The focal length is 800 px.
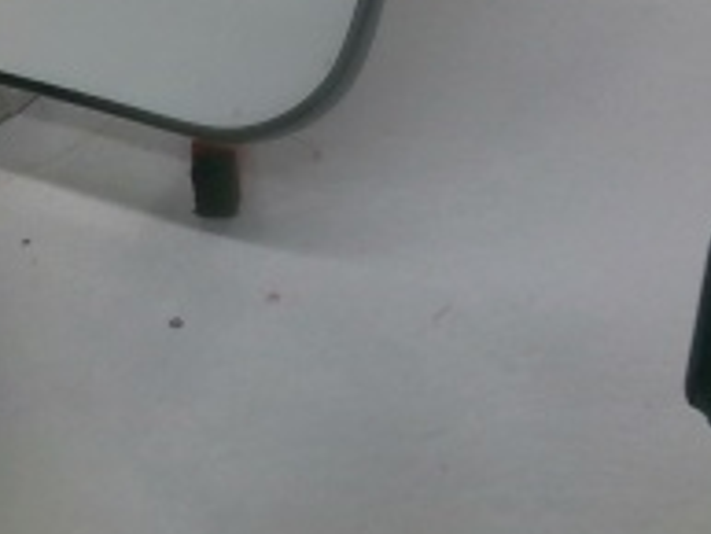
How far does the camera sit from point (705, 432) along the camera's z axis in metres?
0.16

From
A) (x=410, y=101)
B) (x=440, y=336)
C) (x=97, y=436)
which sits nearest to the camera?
(x=97, y=436)

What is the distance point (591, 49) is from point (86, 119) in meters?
0.15

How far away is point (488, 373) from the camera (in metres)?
0.17

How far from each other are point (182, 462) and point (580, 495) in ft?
0.23

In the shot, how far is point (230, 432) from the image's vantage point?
15.4 cm

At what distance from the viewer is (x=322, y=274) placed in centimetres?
18.2

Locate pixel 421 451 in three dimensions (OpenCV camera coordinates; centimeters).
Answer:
(1.2, 3.4, 15.3)

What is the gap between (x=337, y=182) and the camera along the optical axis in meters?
0.20

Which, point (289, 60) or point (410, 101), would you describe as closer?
point (289, 60)

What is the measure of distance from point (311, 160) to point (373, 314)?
0.175 ft

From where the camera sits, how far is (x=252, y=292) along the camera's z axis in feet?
0.58

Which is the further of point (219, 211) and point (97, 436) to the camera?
point (219, 211)

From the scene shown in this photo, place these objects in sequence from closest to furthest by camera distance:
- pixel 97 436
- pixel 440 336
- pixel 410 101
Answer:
pixel 97 436
pixel 440 336
pixel 410 101

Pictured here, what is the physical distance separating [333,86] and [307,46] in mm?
10

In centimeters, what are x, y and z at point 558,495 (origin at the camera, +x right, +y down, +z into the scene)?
(3.5, 4.0, 14.9)

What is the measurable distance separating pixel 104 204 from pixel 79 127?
3.5cm

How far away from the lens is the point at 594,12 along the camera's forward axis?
262mm

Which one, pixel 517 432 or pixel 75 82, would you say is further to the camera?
pixel 75 82

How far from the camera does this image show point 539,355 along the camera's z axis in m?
0.17

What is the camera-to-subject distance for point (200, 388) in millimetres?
160

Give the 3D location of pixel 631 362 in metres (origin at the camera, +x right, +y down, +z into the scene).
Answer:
(0.055, 0.019, 0.169)

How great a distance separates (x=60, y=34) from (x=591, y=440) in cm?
14.4
